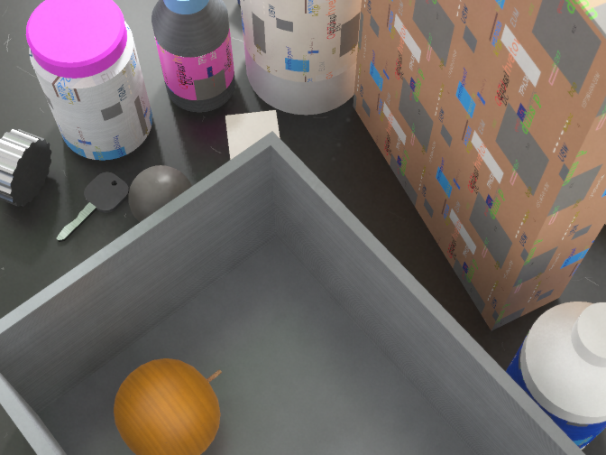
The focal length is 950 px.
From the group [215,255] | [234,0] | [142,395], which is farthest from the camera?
[234,0]

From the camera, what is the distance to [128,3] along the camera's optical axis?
0.733 m

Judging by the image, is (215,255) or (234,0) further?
(234,0)

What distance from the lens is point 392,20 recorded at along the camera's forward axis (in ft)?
1.814

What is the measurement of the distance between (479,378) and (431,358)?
0.046m

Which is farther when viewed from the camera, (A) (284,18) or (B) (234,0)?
(B) (234,0)

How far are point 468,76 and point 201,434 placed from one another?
0.801 feet

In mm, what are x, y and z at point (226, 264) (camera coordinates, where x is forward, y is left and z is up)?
(615, 49, -24)

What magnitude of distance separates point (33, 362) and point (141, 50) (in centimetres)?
27.7

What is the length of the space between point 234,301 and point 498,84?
24.0cm

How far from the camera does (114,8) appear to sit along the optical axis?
590mm

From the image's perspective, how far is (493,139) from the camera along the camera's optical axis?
1.609ft

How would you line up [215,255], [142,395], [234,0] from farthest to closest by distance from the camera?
[234,0] > [215,255] > [142,395]

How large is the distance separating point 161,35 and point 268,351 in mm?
216

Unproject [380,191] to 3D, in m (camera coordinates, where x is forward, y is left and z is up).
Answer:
(0.658, -0.053, 0.025)

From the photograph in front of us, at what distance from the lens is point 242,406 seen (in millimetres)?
586

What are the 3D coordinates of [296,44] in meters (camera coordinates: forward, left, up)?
(0.615, 0.004, 0.118)

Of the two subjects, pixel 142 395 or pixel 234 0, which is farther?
pixel 234 0

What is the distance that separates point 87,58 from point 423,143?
209 mm

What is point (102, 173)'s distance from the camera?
66.0 centimetres

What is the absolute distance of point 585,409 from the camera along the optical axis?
0.488m

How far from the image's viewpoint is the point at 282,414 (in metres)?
0.583

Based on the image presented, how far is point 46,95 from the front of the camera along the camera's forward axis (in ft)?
2.017
